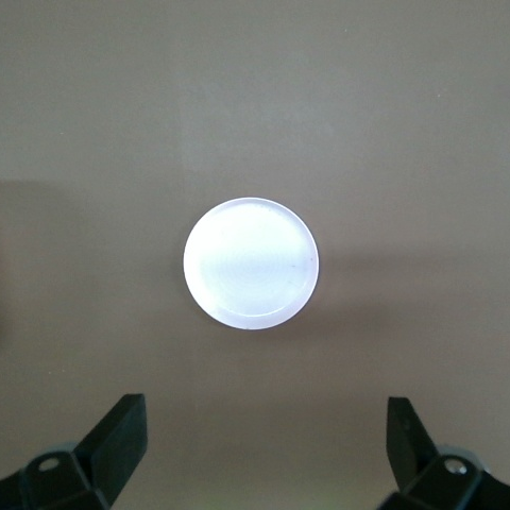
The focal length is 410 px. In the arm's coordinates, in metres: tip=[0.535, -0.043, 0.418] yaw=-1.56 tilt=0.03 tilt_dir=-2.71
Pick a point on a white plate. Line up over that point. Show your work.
White plate: at (251, 257)
Where the gripper would land: (283, 255)
Offset right in the image ≈ -0.045 m
Offset up in the image ≈ -0.003 m
Image right, in the arm's axes = (cos(yaw), sin(yaw)) = (cos(-1.56), sin(-1.56)) = (0.011, -1.000)
Image up, in the arm's axes = (-sin(yaw), cos(yaw)) = (1.000, 0.011)
Move = offset right × image right + offset up × image up = -0.045 × (0.011, -1.000) + (-0.003) × (1.000, 0.011) = (-0.003, 0.045) m
Goal = tip + move = (0.535, -0.043) + (-0.003, 0.045) = (0.532, 0.002) m
Length of the move = √((-0.003)² + 0.045²) = 0.045 m
Lined up before moving (within 0.02 m)? 0.045 ≥ 0.02, so no
